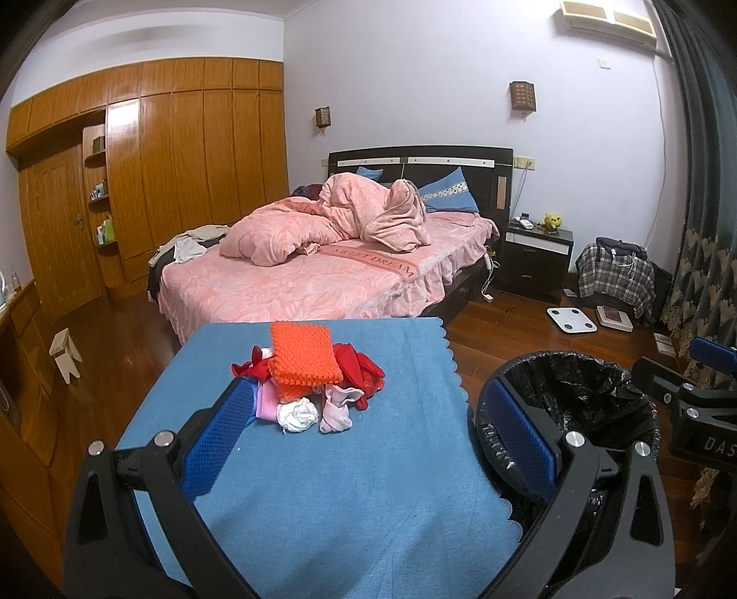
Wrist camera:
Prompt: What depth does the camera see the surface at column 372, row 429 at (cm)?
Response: 37.5

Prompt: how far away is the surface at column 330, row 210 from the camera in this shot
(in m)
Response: 1.418

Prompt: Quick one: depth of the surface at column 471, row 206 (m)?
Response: 1.870

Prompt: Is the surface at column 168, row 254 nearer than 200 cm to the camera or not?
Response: Yes

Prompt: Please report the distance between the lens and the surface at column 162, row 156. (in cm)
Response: 203.6

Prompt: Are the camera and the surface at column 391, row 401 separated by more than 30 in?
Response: No

